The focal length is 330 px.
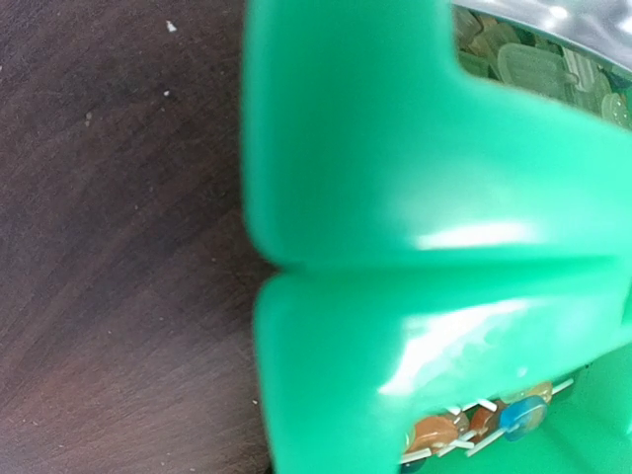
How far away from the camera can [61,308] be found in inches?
4.00

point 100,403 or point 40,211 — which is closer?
point 40,211

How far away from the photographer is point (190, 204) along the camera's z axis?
0.321ft

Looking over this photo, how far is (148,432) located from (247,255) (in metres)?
0.106

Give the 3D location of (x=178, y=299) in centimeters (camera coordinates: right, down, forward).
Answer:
(-5.1, 1.8, 10.8)

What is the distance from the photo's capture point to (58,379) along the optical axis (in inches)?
4.39

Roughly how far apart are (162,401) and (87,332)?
0.043 meters

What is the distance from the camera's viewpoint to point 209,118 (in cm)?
9.0

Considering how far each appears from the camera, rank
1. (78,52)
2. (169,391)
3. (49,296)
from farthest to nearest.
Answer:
(169,391) → (49,296) → (78,52)

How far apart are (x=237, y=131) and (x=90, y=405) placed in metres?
0.140

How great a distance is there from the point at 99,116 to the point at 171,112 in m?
0.026

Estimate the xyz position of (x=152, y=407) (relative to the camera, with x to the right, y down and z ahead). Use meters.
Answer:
(-0.076, 0.071, 0.122)

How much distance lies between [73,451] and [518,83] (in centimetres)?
27.0

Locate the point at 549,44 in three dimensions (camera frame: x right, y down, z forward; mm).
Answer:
(77, -69, 81)

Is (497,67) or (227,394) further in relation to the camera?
(227,394)

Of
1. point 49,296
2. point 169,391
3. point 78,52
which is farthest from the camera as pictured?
point 169,391

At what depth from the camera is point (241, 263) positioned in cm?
10.7

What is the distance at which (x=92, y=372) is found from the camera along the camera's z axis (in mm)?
113

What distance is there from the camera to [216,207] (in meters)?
0.100

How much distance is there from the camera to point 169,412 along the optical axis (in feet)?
0.406

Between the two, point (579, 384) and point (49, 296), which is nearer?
point (49, 296)

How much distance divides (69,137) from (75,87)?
0.055 feet

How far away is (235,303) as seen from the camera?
11.1cm
